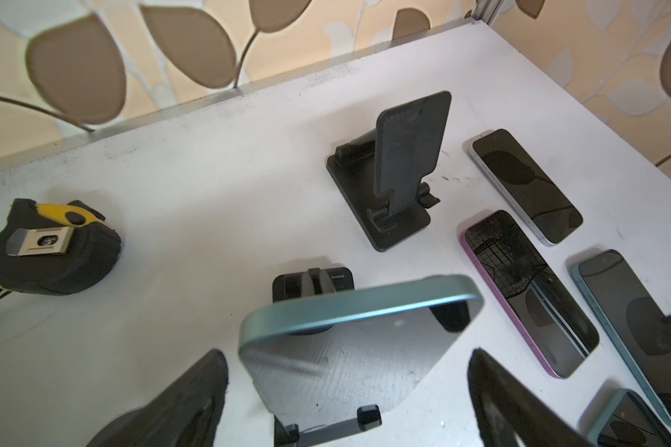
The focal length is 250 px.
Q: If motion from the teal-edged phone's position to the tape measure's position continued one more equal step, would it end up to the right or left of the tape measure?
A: Left.
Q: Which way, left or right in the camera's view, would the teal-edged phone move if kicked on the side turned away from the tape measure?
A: Left.
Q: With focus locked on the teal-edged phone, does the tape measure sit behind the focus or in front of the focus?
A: Behind the focus.
